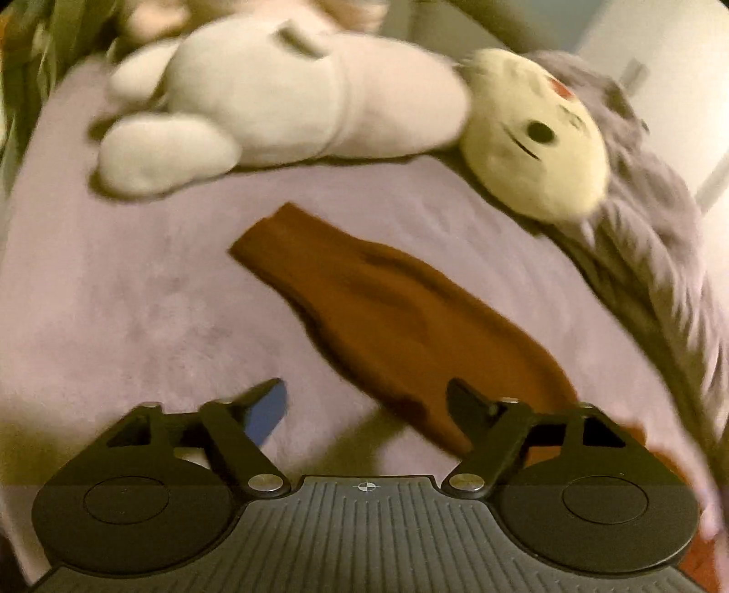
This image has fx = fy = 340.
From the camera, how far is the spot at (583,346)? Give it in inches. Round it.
13
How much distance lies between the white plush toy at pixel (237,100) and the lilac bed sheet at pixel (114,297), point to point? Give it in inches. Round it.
6
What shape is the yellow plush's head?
It is rounded, like a ball.
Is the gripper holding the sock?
No, the sock is lying on the bed.
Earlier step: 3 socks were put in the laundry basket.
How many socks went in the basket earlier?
3 socks
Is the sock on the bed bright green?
No, it's brown.
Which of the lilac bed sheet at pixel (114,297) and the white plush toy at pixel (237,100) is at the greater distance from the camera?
white plush toy
